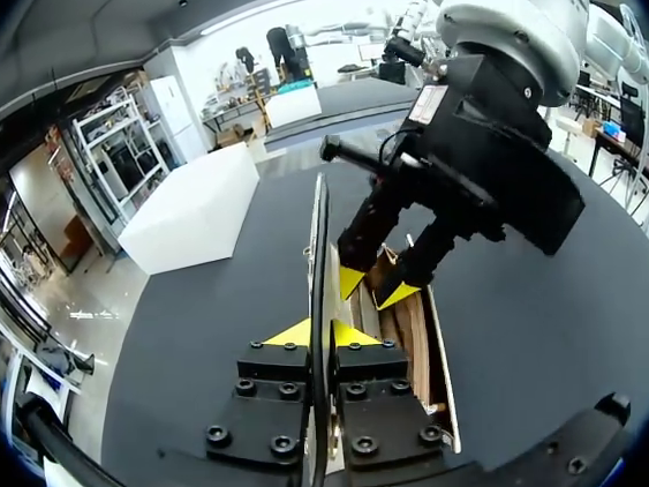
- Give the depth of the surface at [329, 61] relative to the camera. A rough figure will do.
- 3981 mm
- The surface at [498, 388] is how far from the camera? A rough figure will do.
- 203 mm
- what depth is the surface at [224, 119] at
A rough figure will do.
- 4484 mm
